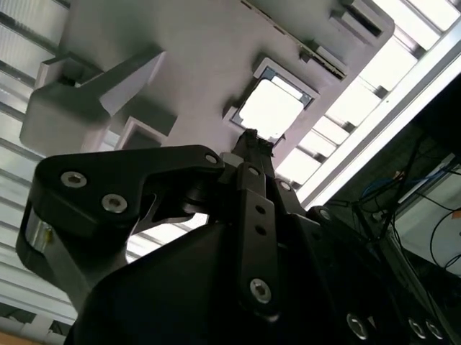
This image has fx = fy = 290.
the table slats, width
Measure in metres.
Close to 0.035 m.
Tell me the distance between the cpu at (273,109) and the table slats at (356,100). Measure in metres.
Approximately 0.080 m.
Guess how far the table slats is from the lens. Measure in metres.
It's about 0.254 m away.
